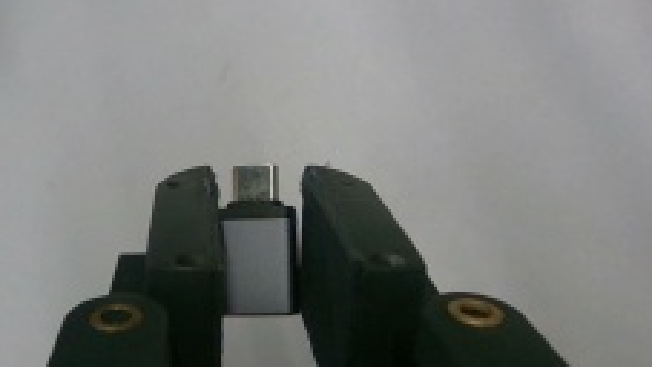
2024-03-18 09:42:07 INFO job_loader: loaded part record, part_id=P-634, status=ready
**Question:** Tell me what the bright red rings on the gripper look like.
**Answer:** They're brass-coloured, not red.

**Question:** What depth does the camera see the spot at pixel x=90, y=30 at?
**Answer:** Approx. 198 mm

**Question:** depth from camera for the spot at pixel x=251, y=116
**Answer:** Approx. 179 mm

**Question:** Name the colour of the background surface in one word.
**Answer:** Grey

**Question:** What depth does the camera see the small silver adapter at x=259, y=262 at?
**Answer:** Approx. 94 mm

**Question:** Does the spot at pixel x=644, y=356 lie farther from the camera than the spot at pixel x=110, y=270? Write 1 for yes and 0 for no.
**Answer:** 0

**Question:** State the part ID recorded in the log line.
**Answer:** The part ID in the log line is P-634.

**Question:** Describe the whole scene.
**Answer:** A dark two-fingered gripper reaches in from the bottom of the view, with a small grey and black adapter between its fingers. The adapter has a metal plug pointing away from the gripper. Behind it is a plain, pale grey surface with nothing else on it.

